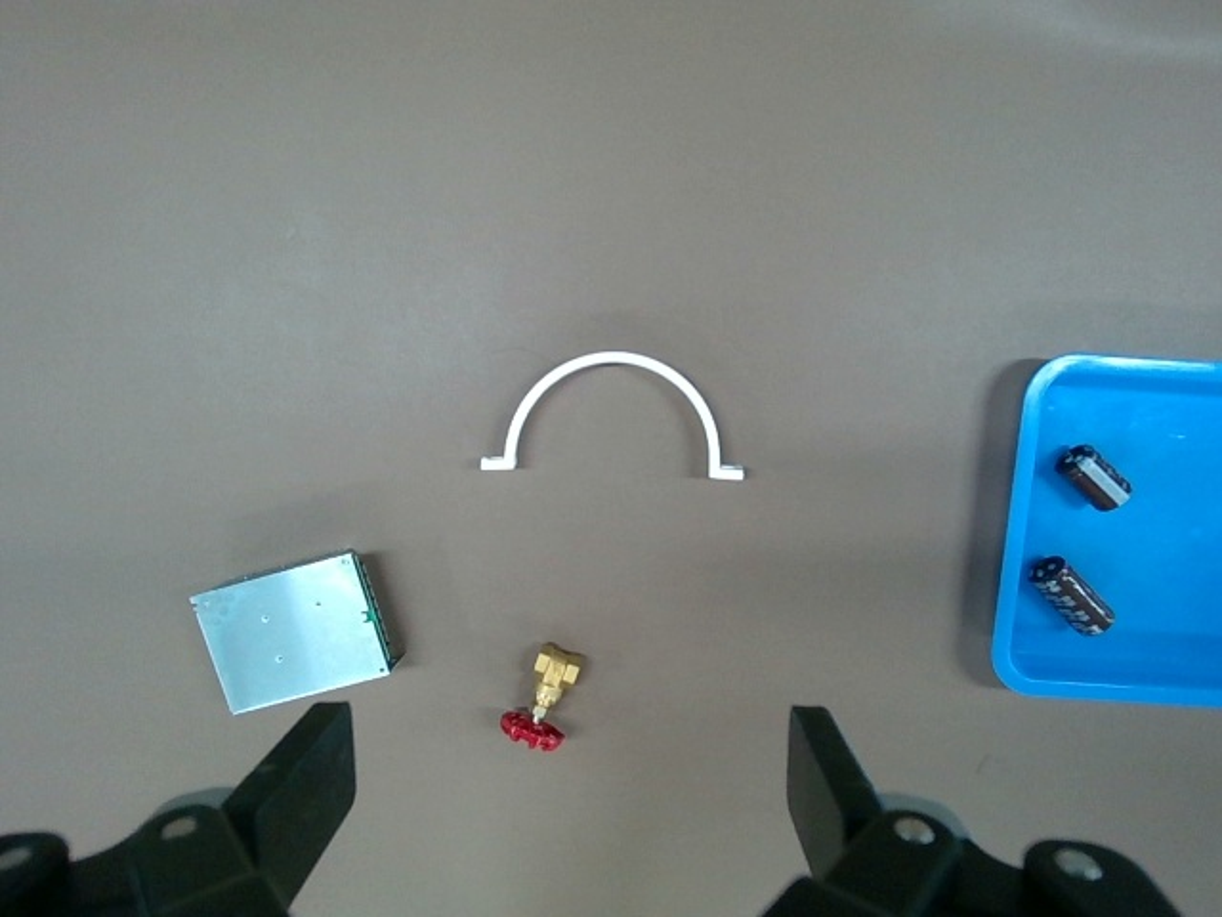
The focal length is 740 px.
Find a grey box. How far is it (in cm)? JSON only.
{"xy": [294, 631], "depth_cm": 55.9}
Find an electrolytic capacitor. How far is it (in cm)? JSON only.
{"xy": [1054, 577], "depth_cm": 55.8}
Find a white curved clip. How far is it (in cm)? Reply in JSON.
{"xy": [613, 358], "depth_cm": 55.0}
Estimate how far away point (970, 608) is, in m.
0.591
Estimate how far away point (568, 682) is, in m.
0.578
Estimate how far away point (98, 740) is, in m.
0.605
